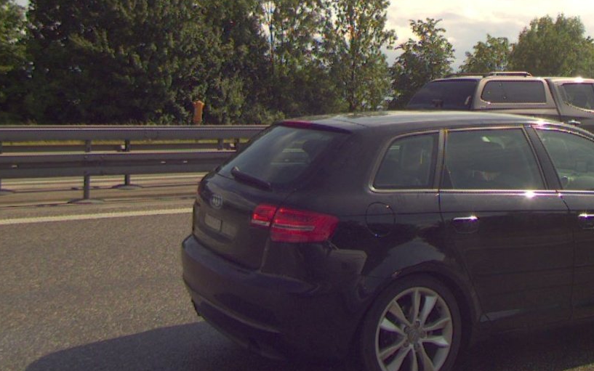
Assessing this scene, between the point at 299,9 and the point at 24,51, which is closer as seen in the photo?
the point at 24,51

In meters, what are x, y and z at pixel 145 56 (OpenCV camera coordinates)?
(-6.89, -5.64, 32.61)

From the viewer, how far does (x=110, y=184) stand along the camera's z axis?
481 inches

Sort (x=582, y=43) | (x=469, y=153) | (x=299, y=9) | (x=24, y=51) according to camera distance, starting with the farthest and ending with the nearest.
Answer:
(x=582, y=43) > (x=299, y=9) > (x=24, y=51) > (x=469, y=153)

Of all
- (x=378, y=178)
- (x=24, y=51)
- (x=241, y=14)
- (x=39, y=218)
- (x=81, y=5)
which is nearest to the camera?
(x=378, y=178)

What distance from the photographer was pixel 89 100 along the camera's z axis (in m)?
33.5

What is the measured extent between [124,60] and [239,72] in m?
6.19

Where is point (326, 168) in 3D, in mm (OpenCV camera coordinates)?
(157, -86, 3780)

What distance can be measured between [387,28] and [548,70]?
537 inches

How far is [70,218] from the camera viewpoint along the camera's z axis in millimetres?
8725

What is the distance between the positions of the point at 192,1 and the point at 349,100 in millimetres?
12721

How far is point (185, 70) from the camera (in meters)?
35.0

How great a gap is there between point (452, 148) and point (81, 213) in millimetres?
5794

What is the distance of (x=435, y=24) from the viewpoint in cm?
5610

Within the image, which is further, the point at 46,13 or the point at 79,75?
the point at 46,13

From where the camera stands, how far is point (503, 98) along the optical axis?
9753mm

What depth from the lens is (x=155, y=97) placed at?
35.3m

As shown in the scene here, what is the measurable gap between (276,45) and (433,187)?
36.0m

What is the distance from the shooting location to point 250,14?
42.8m

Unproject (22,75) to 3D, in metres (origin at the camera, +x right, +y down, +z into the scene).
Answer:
(-12.63, -4.91, 33.65)

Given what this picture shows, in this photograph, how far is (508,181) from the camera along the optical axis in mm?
3907

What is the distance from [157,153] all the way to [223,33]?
30.2 meters

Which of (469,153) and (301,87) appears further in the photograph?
(301,87)
